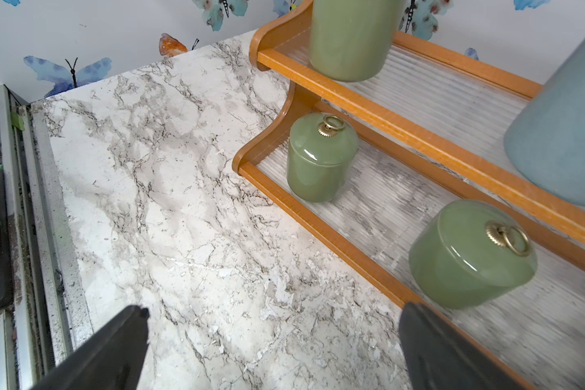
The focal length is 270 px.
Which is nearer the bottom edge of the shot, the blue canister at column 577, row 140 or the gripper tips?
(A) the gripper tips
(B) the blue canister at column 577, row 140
A
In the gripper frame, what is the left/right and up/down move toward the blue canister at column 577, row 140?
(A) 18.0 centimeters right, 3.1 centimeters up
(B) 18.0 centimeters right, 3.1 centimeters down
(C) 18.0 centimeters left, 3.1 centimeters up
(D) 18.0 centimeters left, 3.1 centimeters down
A
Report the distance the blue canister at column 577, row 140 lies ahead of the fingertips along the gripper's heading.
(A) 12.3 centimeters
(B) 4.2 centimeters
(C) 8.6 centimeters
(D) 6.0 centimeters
C
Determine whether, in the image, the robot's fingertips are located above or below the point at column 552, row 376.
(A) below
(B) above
B
